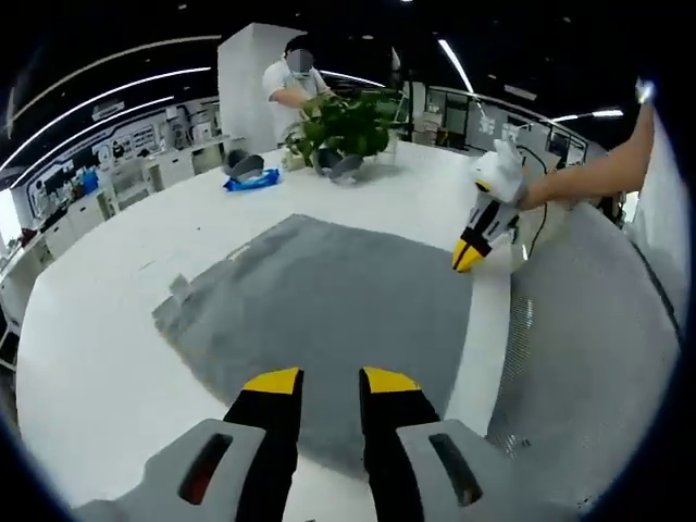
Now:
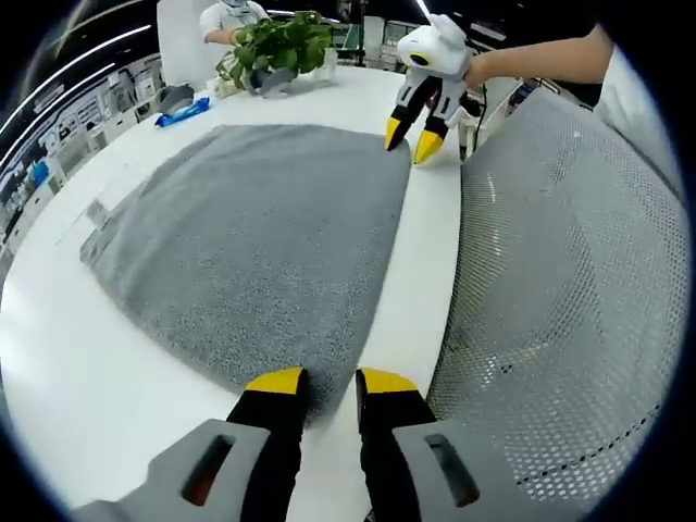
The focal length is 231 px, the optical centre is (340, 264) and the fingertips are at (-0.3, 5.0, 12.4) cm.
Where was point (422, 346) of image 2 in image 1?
[473, 426]
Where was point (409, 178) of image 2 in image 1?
[471, 299]
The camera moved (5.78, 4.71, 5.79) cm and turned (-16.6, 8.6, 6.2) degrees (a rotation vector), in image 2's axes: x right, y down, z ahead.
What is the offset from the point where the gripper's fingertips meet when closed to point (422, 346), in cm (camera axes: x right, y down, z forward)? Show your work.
In image 1: (473, 426)
Lens distortion: too large to triangulate
Depth ~ 13.4 cm
Right of the camera ~ 5.2 cm
Down from the camera ~ 5.2 cm
From the fingertips = (right, down, depth) - fingertips = (5.2, 5.2, 13.4) - (-0.3, 5.0, 12.4) = (5.5, 0.2, 1.0) cm
Would closing now pinch that exact spot? no
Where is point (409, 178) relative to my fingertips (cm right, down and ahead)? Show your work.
In image 1: (471, 299)
Lens distortion: too large to triangulate
Depth ~ 24.4 cm
Right of the camera ~ 7.9 cm
Down from the camera ~ -9.8 cm
From the fingertips = (right, down, depth) - fingertips = (7.9, -9.8, 24.4) - (-0.3, 5.0, 12.4) = (8.2, -14.8, 12.0) cm
Would closing now pinch that exact spot? no
